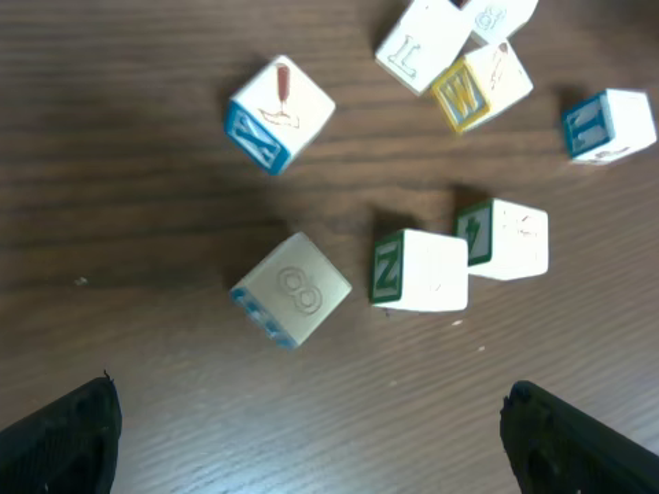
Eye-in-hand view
What depth would a depth sensor at the camera report for the block at pixel [291, 287]? Answer in a sentence.
Answer: The camera is separated from the block at pixel [291, 287] by 160 mm.
Along the viewing direction, how far away is the point at [109, 244]? Answer in a sentence.
Answer: The point at [109, 244] sits 169 mm from the camera.
How far is the point at [352, 291] from where the picture was taken? Answer in a sentence.
Answer: In camera coordinates, the point at [352, 291] has a depth of 202 mm.
Which is closer to where the photo was taken from, the point at [346, 335] or the point at [125, 275]? Answer in a sentence.
Answer: Of the point at [346, 335] and the point at [125, 275], the one in front from the camera's view is the point at [125, 275].
Straight-line distance, the block at pixel [291, 287] to the point at [181, 190]? Answer in a sentence.
Answer: Measured point to point, the block at pixel [291, 287] and the point at [181, 190] are 66 mm apart.
Range to the point at [181, 190]? Answer in a sentence.
Answer: Seen from the camera, the point at [181, 190] lies at a depth of 183 mm.
how far between the point at [234, 69] and the point at [352, 291]
Answer in a sentence.
Answer: Between the point at [234, 69] and the point at [352, 291], the distance is 115 mm.
I'd like the distance from the camera to the point at [234, 69]. Answer in a sentence.
Answer: The image puts the point at [234, 69] at a depth of 203 mm.
